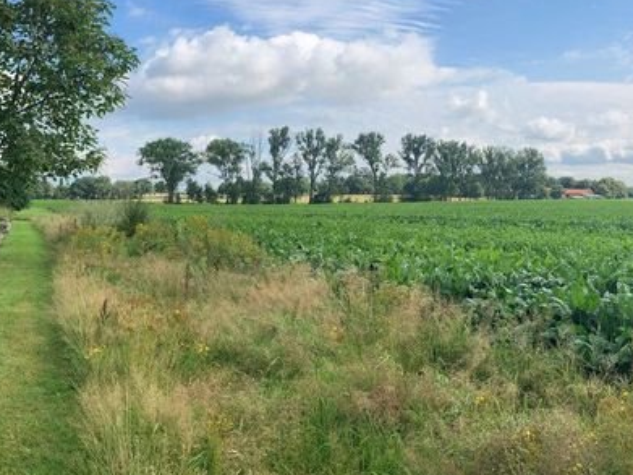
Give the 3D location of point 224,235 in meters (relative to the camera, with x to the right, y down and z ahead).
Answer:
(-2.21, -0.04, 19.09)

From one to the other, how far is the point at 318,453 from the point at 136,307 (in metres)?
4.53

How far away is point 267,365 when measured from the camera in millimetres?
7461

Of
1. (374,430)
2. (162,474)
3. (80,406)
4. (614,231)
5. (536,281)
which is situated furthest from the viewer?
(614,231)

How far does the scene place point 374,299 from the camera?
9.95 metres

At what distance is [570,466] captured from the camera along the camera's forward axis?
4.24m

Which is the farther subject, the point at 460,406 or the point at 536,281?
the point at 536,281

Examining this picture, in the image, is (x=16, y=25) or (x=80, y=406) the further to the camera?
(x=16, y=25)

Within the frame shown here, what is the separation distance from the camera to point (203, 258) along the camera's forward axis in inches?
601

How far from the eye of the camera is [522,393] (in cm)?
677

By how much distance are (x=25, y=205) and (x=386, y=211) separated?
87.4 ft

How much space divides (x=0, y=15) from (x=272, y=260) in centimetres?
1002

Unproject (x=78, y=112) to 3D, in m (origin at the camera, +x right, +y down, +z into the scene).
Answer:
(-6.28, -3.26, 21.18)

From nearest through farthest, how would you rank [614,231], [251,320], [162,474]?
[162,474] → [251,320] → [614,231]

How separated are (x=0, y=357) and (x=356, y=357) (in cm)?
397

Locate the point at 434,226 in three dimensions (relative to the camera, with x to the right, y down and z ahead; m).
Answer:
(4.27, -0.44, 31.56)

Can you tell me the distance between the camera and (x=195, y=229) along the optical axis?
20.8 meters

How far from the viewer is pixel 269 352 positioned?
7.59 meters

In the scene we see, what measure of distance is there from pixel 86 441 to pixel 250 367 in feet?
7.43

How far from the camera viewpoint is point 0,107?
20.9m

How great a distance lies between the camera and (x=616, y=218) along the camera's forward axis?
4194 centimetres

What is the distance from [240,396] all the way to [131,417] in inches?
38.2

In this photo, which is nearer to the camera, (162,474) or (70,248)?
(162,474)
